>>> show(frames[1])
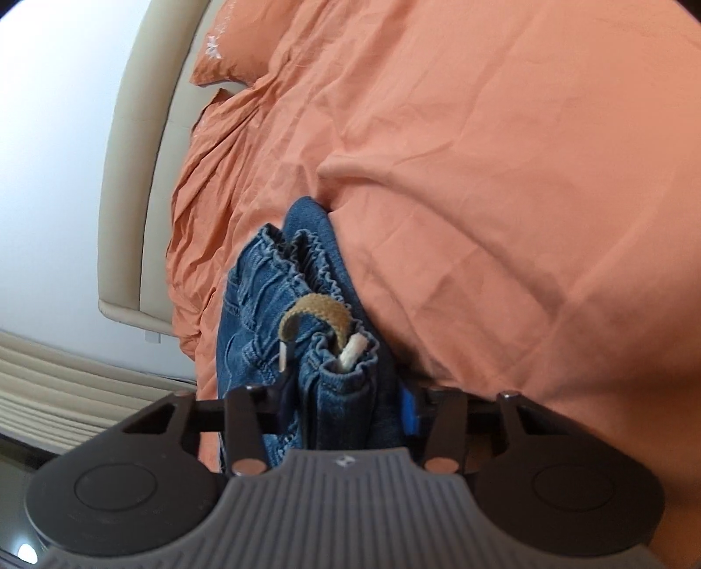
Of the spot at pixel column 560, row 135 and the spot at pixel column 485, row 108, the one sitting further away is the spot at pixel column 485, row 108.
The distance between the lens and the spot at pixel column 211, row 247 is 84.6 cm.
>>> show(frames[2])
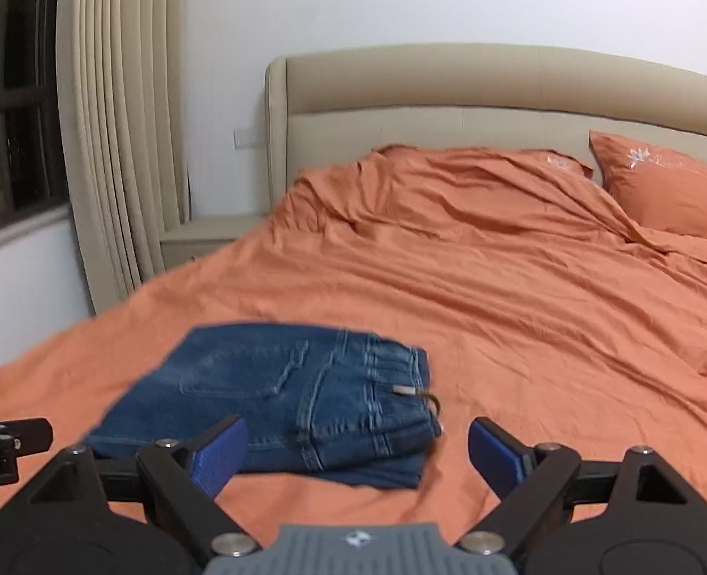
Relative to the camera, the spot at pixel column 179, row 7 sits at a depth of 146.5 cm.
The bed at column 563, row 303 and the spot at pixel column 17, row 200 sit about 193.7 cm from each other.
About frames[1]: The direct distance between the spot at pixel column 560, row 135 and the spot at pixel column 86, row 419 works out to 196.5 cm.
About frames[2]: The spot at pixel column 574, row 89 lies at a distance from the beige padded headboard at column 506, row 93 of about 24.3 cm.
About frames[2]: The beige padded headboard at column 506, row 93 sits 124.9 cm from the camera.
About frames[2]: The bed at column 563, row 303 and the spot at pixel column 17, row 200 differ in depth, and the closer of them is the bed at column 563, row 303.
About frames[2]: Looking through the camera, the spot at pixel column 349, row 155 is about 144.0 cm away.
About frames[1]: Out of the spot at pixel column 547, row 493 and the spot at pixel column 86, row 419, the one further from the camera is the spot at pixel column 86, row 419.
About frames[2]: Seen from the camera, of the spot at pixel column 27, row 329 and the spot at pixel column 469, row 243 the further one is the spot at pixel column 27, row 329.
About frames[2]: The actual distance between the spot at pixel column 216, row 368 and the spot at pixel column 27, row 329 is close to 115.8 cm.
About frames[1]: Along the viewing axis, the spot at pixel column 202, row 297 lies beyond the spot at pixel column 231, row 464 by 83.9 cm.
